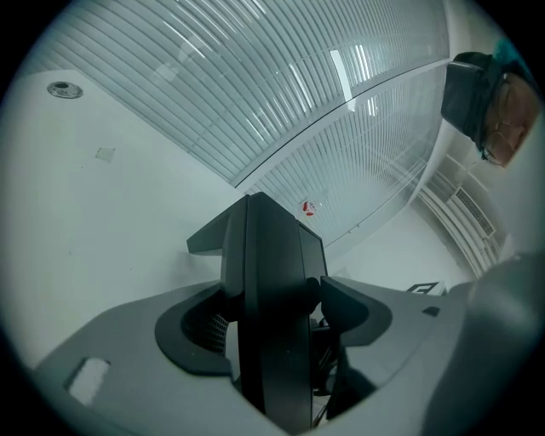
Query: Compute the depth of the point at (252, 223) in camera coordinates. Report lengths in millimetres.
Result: roughly 98 mm
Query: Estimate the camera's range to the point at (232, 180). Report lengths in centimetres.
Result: roughly 36.0 cm
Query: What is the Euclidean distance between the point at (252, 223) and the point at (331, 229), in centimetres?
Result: roughly 93.6 cm
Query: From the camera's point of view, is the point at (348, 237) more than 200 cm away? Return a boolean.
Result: false
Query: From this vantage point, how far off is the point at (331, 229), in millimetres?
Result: roughly 912 mm
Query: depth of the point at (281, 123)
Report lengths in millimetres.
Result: roughly 291 mm
